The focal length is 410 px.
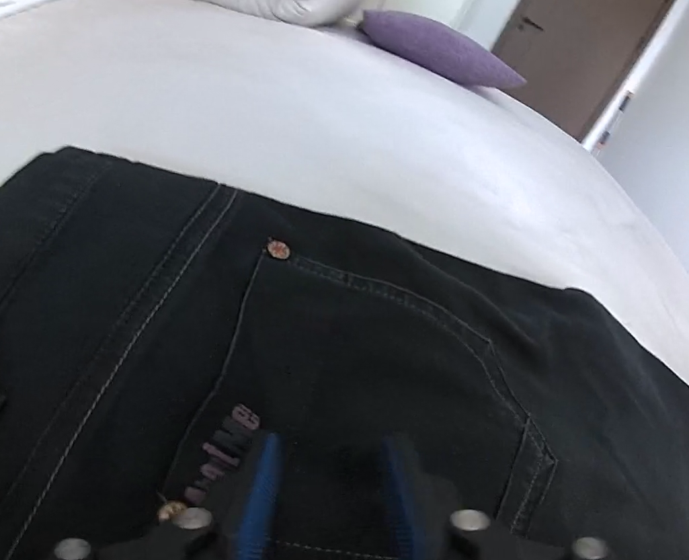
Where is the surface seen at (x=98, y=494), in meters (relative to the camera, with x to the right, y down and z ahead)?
(-0.064, 0.054, 0.083)

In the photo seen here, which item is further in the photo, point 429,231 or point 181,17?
point 181,17

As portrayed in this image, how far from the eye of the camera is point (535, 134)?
0.83 meters

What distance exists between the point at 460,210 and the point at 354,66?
377 millimetres

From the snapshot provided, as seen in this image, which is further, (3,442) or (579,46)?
(579,46)

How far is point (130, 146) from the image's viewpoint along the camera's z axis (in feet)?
0.78

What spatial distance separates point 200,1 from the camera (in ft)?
2.27

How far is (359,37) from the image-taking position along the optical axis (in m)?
0.85

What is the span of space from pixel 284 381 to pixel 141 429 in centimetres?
5.1

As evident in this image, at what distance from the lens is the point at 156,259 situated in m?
0.14

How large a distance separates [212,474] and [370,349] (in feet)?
0.26

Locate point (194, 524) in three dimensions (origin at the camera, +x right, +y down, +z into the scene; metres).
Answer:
(-0.028, 0.045, 0.065)

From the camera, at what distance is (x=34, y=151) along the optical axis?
205 millimetres

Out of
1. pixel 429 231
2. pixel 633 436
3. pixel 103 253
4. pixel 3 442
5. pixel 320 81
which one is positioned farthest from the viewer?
pixel 320 81

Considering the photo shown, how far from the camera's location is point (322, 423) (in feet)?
0.43

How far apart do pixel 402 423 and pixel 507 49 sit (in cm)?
281.4

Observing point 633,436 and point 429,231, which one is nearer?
point 633,436

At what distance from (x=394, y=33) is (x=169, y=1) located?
0.49 metres

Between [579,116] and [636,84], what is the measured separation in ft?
1.75

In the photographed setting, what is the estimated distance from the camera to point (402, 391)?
152mm

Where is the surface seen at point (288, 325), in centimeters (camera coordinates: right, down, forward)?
(-2.1, 1.7, 15.2)

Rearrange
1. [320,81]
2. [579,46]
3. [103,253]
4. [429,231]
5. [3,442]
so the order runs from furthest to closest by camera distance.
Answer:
1. [579,46]
2. [320,81]
3. [429,231]
4. [103,253]
5. [3,442]

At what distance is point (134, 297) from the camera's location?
0.13m
